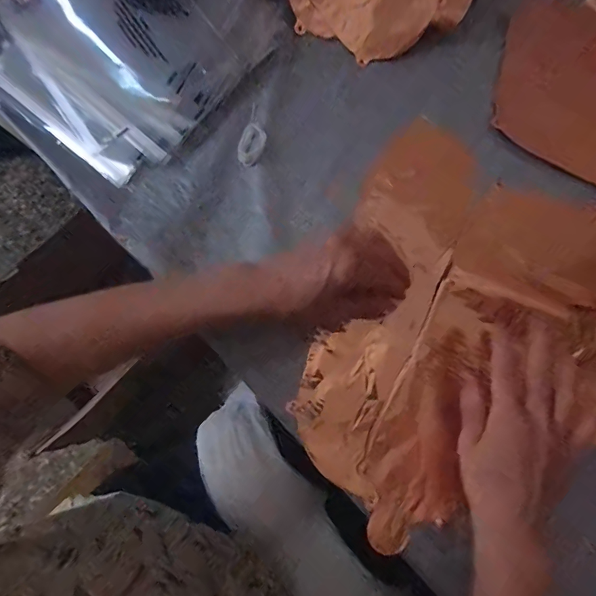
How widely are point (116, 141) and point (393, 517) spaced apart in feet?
1.613

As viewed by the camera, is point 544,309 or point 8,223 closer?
point 544,309

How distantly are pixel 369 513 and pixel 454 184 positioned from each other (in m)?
0.360

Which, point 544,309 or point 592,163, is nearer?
point 544,309

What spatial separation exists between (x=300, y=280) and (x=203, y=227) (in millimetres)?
153

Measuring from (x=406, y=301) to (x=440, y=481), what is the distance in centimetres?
17.7

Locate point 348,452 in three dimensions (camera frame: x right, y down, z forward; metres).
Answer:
(0.049, 0.150, 0.386)

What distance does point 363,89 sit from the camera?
0.487m

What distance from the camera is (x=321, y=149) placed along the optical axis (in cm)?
47.6

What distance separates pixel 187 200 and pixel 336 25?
0.281 meters

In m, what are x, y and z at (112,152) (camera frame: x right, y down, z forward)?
(-0.211, -0.166, 0.454)

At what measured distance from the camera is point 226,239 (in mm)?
430

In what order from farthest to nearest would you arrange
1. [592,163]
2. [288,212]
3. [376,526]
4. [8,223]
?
[8,223] → [592,163] → [288,212] → [376,526]

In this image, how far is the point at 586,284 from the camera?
1.398ft

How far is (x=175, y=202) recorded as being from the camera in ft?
1.422

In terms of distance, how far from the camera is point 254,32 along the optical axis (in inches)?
18.71

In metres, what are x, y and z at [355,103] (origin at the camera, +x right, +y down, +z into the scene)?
(0.070, -0.238, 0.487)

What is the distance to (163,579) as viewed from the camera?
27.6cm

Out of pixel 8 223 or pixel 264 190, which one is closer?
pixel 264 190

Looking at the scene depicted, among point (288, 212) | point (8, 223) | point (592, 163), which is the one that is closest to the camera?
point (288, 212)

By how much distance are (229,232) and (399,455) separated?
287mm

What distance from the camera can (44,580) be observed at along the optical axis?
21.6 centimetres

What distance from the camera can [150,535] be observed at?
301mm
